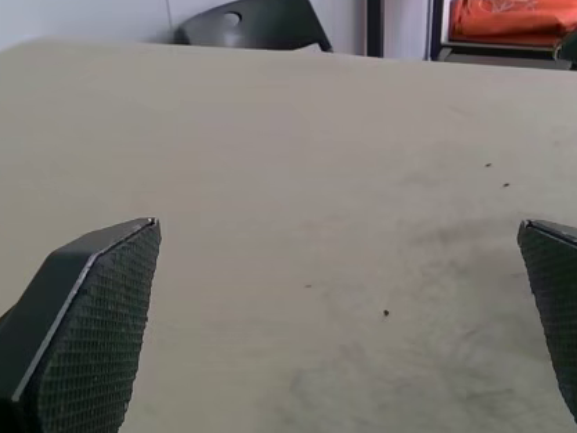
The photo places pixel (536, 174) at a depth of 0.320 meters.
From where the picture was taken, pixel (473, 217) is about 0.285 meters away.
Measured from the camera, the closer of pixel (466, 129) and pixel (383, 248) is pixel (383, 248).
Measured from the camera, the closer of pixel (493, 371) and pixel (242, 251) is pixel (493, 371).
